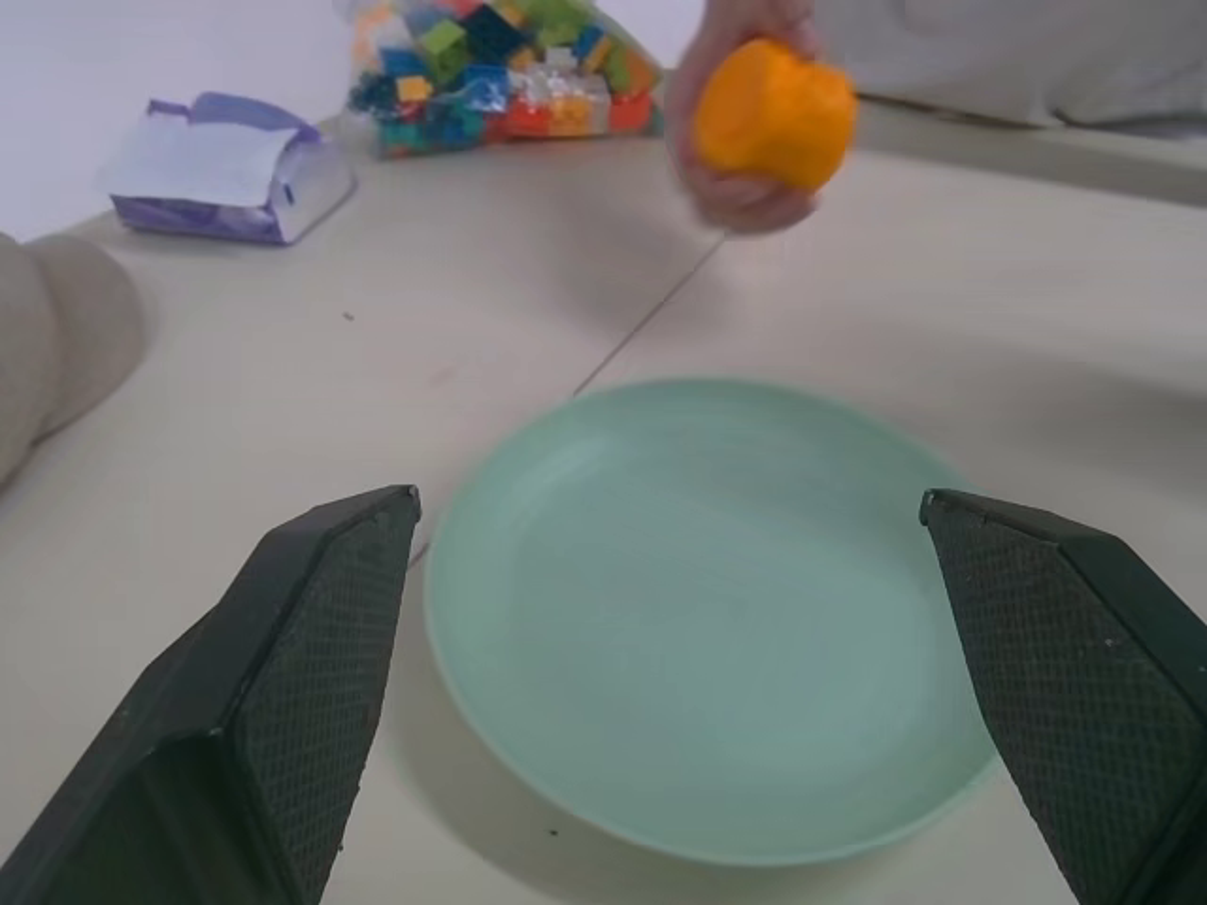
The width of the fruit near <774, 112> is 0.073 meters.
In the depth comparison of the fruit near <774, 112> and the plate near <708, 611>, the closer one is the plate.
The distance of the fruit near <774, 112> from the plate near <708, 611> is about 0.217 meters.
